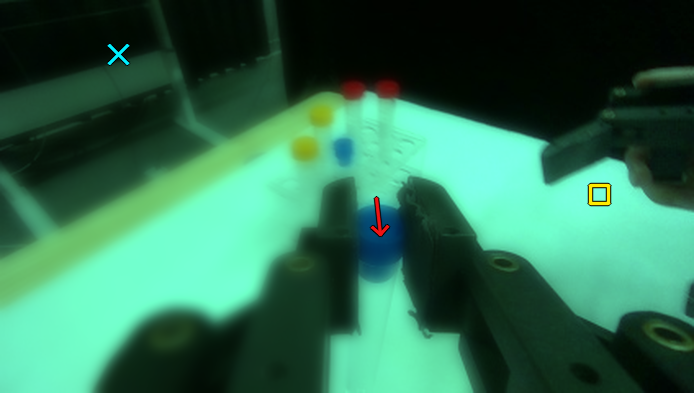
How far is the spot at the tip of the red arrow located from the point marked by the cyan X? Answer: roughly 2119 mm
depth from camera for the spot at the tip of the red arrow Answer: roughly 96 mm
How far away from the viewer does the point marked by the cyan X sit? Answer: roughly 1737 mm
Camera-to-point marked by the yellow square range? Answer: roughly 407 mm
